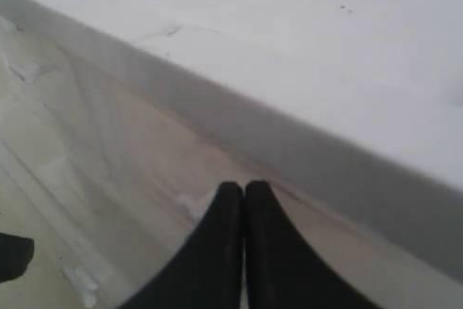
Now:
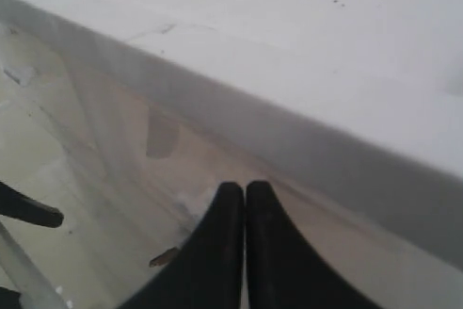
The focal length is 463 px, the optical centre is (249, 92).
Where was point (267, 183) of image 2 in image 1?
on the gripper
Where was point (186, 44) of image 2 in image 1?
[198, 45]
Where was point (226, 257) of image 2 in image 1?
on the gripper
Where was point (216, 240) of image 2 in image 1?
on the gripper
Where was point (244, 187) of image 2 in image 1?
on the gripper
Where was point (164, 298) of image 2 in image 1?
on the gripper
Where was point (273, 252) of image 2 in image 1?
on the gripper
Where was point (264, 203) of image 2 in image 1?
on the gripper
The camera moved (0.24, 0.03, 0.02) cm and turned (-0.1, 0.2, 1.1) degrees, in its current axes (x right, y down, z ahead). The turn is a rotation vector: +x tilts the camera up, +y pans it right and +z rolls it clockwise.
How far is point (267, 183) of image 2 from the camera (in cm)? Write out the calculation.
Match in image 1: it moves with the camera, so can't triangulate
Depth ≈ 11.5 cm
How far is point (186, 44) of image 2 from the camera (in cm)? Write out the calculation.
Match in image 1: (198, 45)
Lens distortion: small
Corrected for the turn = (198, 45) rotated by (0.1, -0.2, -1.1) degrees = (195, 45)
Disparity in x = 195 − 186 = 9 px, too small to triangulate
Depth ≈ 12.1 cm
